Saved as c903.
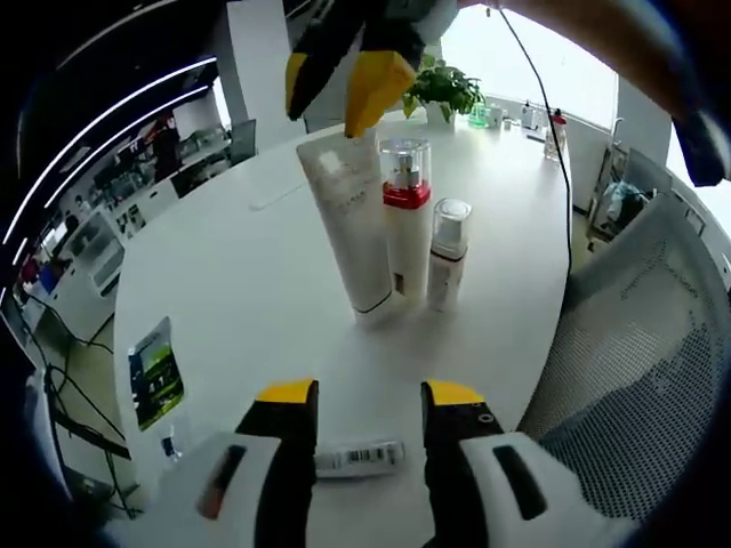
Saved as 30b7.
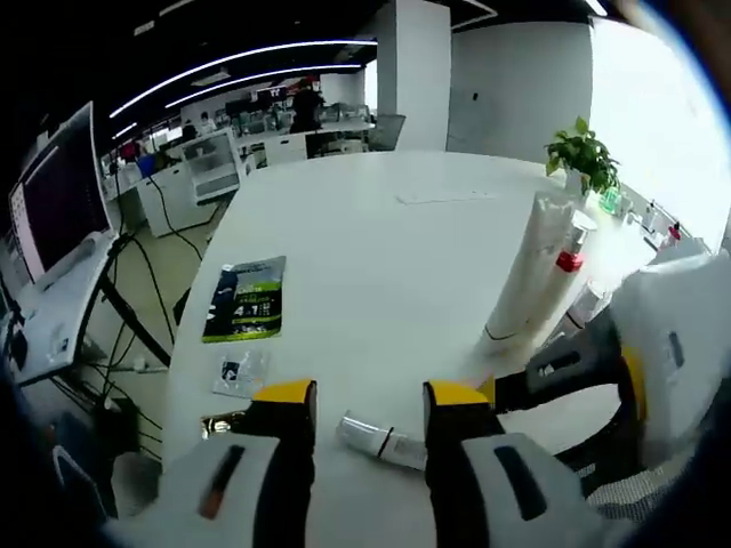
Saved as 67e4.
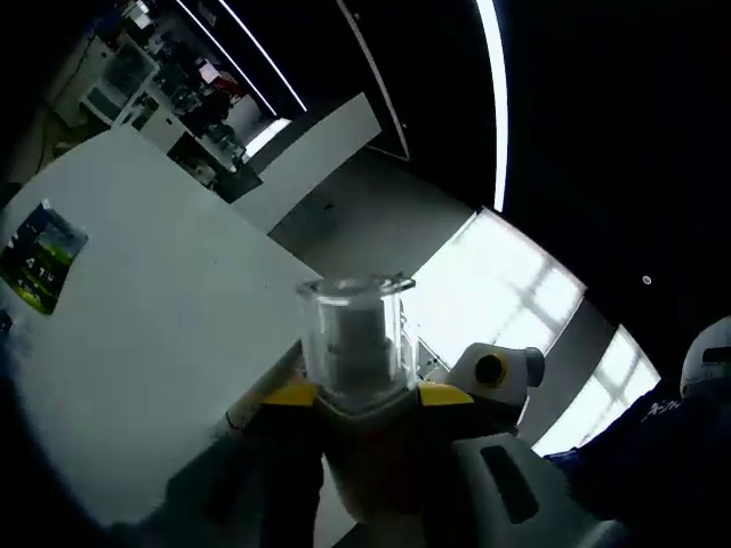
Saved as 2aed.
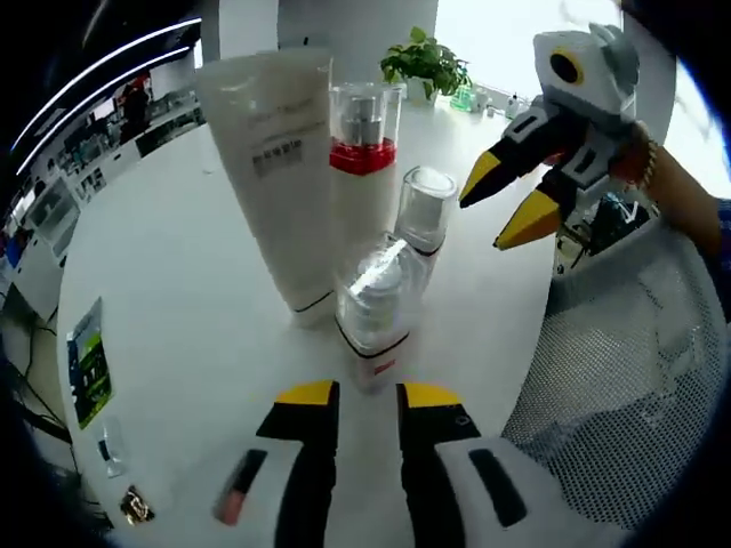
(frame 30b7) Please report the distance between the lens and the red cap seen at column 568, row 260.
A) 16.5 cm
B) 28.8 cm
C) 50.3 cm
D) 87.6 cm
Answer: A
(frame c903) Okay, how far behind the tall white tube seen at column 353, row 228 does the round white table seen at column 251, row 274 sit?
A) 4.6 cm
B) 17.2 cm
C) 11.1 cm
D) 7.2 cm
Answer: B
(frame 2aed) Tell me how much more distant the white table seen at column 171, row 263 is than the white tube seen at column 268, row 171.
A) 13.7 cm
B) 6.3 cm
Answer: A
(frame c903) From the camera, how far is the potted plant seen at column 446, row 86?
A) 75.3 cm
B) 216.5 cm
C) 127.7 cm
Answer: A
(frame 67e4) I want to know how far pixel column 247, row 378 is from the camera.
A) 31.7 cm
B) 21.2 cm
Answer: A
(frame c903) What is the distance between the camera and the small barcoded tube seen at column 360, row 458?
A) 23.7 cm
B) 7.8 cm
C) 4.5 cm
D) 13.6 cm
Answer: D
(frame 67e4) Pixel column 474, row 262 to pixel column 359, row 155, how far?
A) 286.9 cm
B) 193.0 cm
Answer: A
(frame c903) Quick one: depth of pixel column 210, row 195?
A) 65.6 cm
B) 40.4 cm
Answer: A
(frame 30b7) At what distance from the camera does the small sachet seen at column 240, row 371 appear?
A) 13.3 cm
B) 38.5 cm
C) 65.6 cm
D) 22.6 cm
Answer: D
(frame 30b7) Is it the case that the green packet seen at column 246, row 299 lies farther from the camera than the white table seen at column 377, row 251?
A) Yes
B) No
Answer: B
